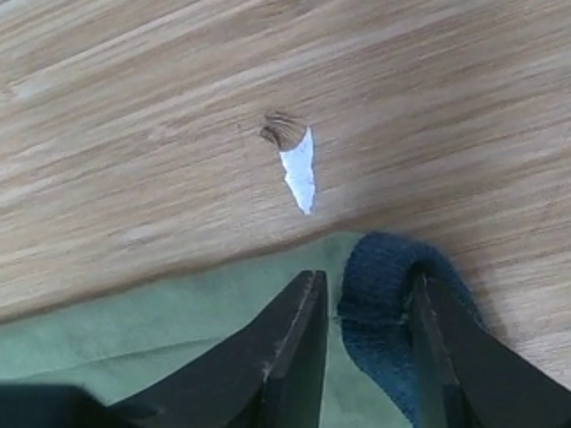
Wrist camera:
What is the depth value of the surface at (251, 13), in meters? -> 0.15 m
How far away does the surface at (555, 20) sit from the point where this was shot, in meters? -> 0.13 m
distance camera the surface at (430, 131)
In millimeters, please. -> 148 mm
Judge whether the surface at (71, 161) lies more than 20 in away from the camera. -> No
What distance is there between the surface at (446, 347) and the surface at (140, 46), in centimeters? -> 11 cm
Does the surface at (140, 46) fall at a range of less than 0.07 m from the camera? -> No
